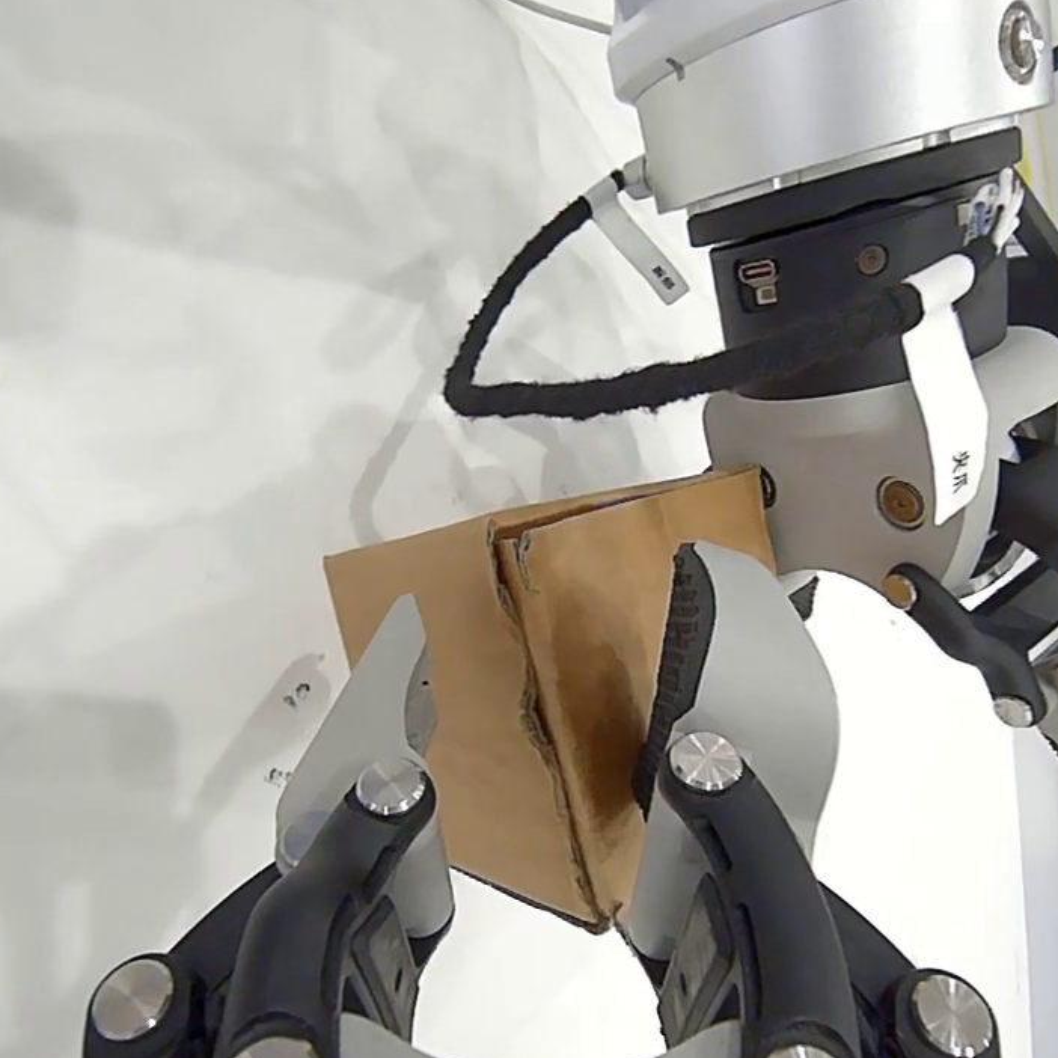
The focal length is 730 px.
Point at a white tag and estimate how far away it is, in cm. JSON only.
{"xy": [603, 196], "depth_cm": 18.6}
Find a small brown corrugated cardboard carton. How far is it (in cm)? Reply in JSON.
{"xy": [543, 605], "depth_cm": 12.6}
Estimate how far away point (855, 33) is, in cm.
10.4
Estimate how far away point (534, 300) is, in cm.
23.0
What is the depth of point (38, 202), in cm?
15.1
